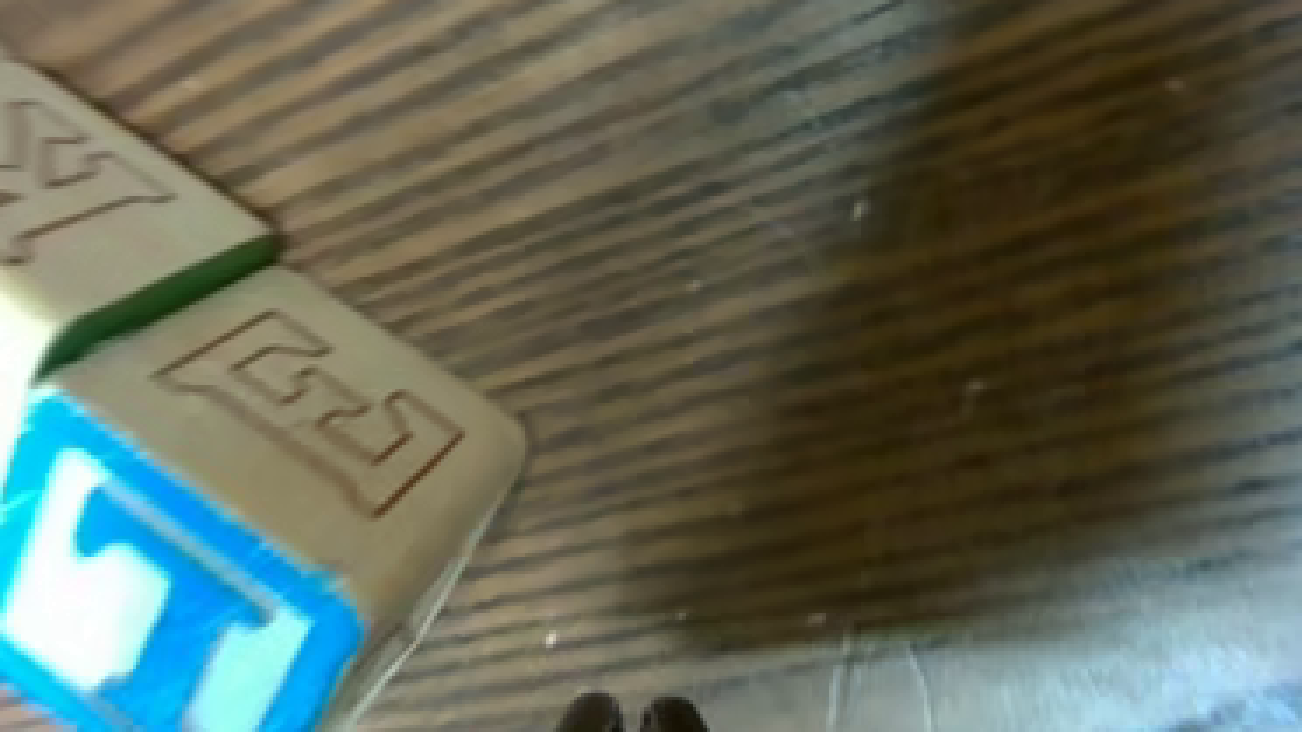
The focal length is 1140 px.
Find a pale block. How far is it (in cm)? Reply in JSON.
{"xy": [260, 481], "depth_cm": 8.5}
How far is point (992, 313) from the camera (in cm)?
8.8
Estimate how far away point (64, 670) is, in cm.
8.9
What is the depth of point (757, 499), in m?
0.100
